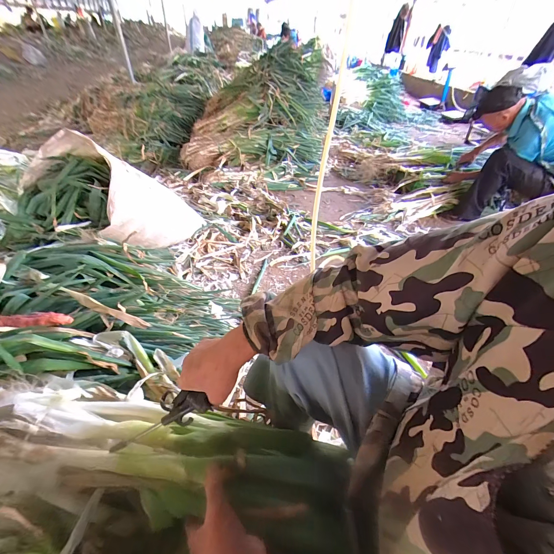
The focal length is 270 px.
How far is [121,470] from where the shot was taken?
1.376ft

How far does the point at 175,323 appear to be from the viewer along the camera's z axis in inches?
34.33

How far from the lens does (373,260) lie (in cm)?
35.8

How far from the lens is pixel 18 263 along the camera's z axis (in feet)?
2.462

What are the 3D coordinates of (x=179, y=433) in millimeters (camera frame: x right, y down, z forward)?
(-179, 287, 490)

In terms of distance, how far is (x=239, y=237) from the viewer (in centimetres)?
155.8

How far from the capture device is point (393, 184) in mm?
2034

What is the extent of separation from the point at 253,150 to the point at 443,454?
2.252 m

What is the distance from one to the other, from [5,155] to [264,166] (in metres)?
1.627

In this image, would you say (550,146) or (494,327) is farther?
(550,146)

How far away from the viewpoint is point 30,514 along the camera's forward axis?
458 mm

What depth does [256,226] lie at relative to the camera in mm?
1626

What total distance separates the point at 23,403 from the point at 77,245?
0.520 metres

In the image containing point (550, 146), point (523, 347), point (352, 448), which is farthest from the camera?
point (550, 146)

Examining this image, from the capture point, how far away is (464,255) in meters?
0.245

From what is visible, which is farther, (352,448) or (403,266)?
(352,448)

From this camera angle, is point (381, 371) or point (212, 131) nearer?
point (381, 371)

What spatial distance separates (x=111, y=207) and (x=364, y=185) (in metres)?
1.839

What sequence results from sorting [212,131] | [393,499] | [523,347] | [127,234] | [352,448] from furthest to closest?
[212,131], [127,234], [352,448], [393,499], [523,347]

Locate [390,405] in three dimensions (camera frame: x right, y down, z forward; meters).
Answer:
(0.184, 0.209, 0.434)

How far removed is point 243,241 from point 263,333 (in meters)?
1.194

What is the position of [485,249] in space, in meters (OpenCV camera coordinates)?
(0.182, -0.024, 0.232)

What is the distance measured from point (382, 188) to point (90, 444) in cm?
220.1
